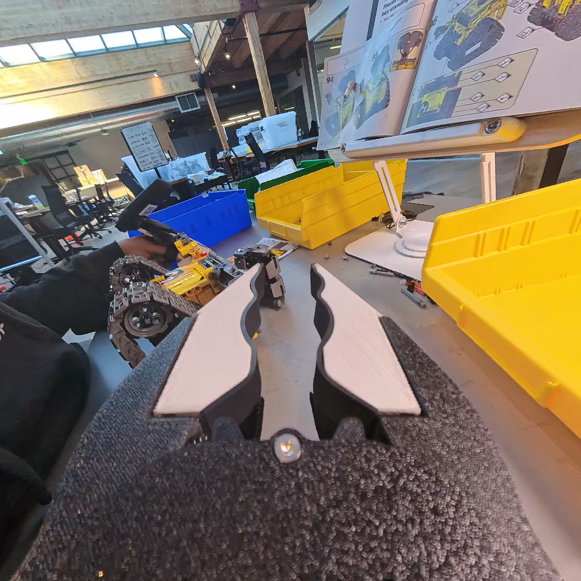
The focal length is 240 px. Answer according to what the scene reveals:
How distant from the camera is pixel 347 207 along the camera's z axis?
48.3 cm

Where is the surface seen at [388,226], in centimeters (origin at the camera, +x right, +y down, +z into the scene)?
(19.0, -12.5, 47.4)

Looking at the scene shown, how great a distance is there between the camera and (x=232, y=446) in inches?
2.03

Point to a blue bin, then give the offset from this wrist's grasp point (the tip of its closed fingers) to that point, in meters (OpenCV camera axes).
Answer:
[201,217], offset (-0.223, -0.169, 0.456)

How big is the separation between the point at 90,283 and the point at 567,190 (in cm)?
64.0

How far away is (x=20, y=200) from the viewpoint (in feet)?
16.046

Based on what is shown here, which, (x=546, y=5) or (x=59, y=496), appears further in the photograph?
(x=546, y=5)

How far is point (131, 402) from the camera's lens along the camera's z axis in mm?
64

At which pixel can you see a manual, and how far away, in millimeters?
[440, 81], 238 millimeters

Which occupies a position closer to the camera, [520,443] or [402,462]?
[402,462]

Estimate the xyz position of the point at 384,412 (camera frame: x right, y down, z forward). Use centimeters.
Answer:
(2.4, 3.1, 6.3)

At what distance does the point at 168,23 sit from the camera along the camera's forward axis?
408.1cm

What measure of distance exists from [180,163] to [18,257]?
2.151m

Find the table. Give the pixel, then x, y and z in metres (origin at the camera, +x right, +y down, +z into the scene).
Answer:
(292, 314), at (0.003, 0.033, 0.326)

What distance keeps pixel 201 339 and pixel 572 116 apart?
0.296m

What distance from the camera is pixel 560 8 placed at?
0.565ft

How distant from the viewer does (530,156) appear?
1.913 m

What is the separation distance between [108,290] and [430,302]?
513mm

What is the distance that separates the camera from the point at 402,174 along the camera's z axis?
0.527 m

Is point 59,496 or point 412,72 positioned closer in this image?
point 59,496
